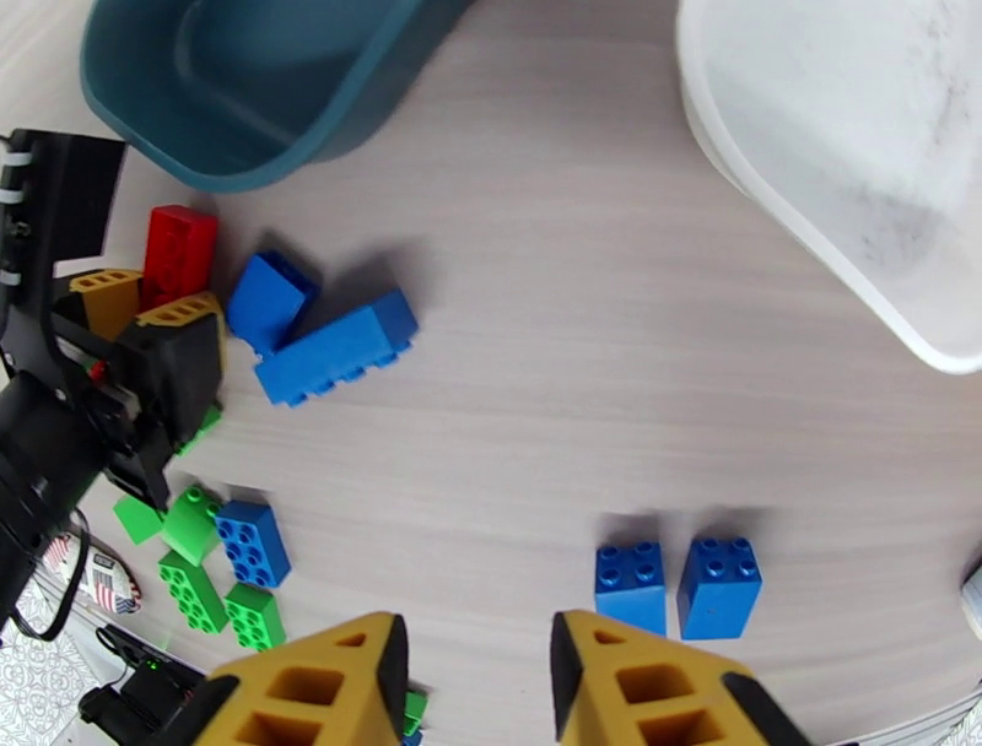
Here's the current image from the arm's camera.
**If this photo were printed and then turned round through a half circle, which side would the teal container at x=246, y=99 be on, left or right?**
Right.

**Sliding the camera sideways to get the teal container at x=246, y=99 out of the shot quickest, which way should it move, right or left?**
Right.

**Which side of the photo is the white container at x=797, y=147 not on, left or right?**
Left.

